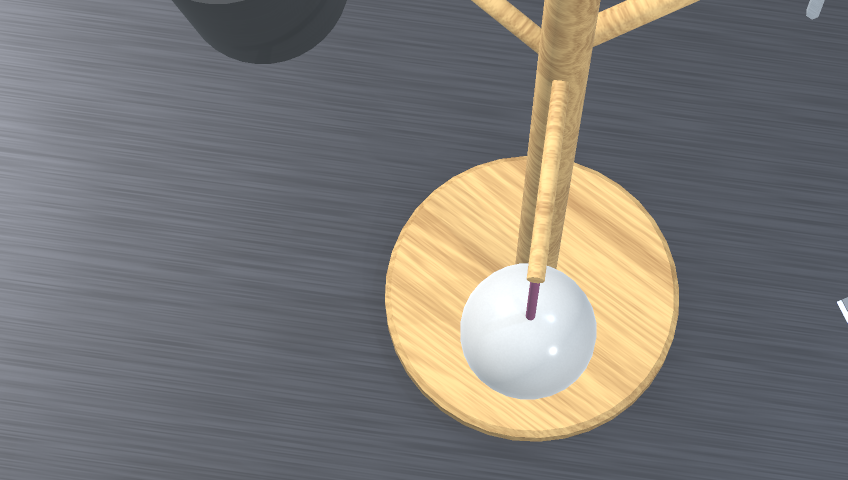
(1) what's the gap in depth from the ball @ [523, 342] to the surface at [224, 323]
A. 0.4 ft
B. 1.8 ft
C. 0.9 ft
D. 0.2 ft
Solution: C.
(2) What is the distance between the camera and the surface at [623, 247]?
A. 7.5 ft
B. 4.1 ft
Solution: B.
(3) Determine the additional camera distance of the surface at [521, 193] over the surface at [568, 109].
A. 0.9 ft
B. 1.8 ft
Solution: A.
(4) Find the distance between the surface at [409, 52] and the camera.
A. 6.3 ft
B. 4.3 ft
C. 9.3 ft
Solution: B.
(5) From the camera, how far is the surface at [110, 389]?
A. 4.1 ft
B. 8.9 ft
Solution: A.
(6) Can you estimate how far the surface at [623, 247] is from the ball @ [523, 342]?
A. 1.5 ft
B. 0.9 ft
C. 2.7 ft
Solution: B.
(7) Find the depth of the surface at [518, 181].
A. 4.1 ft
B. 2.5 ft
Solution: A.
